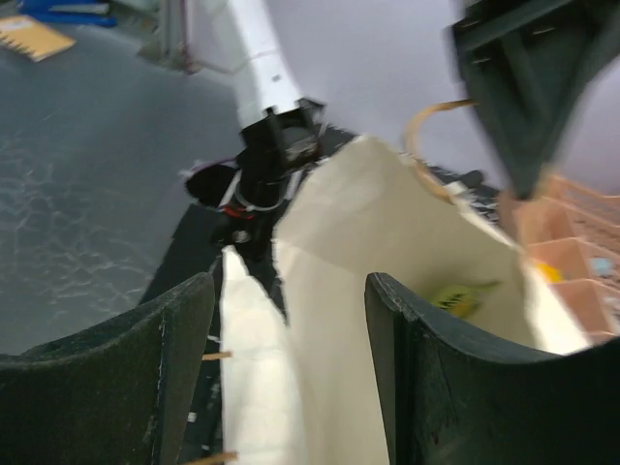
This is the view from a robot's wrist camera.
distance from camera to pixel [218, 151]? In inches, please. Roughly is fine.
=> ~23 inches
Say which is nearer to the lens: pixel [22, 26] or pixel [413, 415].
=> Pixel [413, 415]
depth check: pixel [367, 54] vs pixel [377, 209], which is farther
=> Pixel [367, 54]
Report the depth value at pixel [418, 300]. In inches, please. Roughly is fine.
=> ~4 inches
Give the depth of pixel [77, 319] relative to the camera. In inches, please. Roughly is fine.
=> ~14 inches
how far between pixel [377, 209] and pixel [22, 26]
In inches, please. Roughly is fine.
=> ~28 inches
